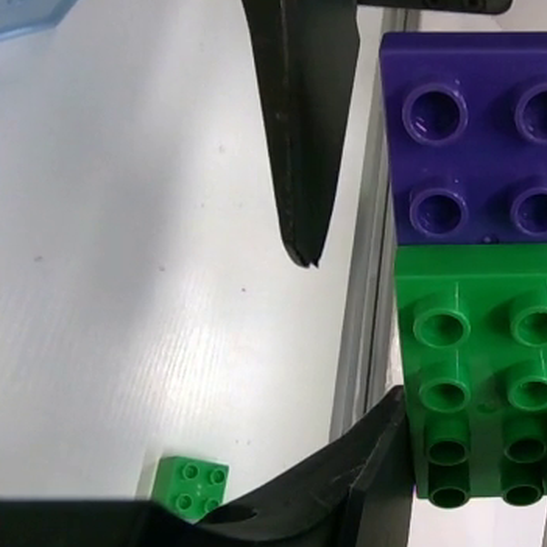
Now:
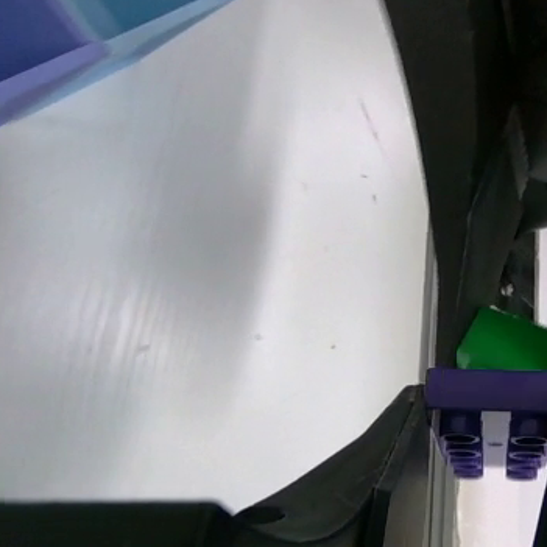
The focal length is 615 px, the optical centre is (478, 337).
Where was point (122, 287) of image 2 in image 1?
[23, 207]
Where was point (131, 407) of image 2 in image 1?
[23, 306]
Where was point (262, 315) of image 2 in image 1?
[167, 252]
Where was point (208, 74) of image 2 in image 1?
[125, 49]
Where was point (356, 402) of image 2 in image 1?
[267, 344]
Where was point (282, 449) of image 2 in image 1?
[181, 371]
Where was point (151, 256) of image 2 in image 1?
[56, 186]
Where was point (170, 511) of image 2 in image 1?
on the gripper
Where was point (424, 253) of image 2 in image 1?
[354, 225]
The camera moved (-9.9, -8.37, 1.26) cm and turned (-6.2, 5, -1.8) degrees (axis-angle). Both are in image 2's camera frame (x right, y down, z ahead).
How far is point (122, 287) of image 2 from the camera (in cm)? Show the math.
Same point in image 1: (23, 207)
Lens distortion: too large to triangulate
Depth ~ 26.5 cm
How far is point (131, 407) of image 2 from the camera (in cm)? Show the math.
Same point in image 1: (23, 306)
Lens distortion: too large to triangulate
Depth ~ 26.1 cm
